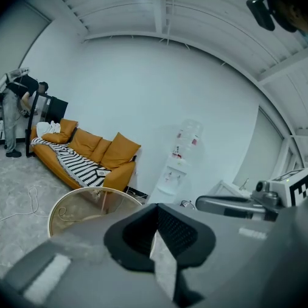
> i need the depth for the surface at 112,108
That's 120.4cm.
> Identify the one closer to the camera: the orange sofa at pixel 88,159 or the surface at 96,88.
The orange sofa at pixel 88,159 is the nearer one.
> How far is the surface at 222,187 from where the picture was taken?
The camera is 115.0cm from the surface at 222,187.
